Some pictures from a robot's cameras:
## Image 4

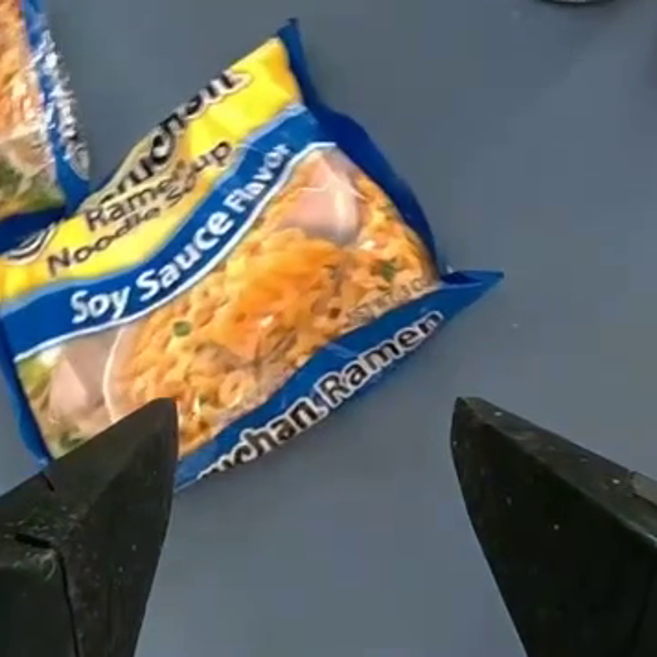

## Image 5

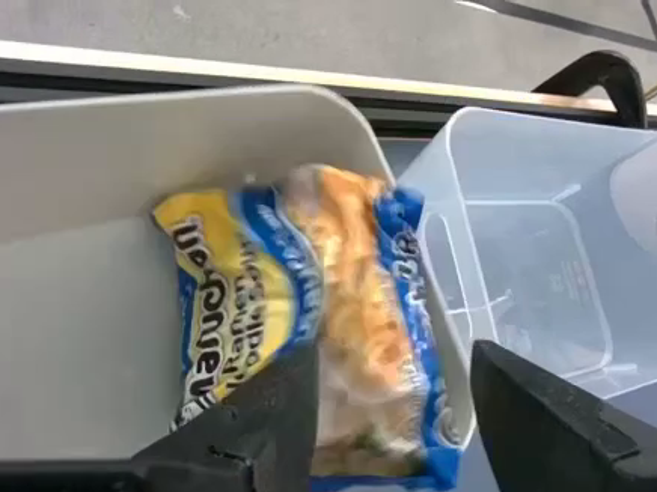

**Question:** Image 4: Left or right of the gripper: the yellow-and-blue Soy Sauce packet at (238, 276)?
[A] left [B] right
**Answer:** [A] left

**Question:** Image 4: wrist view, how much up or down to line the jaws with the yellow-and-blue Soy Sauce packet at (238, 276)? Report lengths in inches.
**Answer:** Up 0.4 in.

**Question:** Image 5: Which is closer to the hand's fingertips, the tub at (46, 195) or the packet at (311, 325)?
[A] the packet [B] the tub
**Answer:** [A] the packet

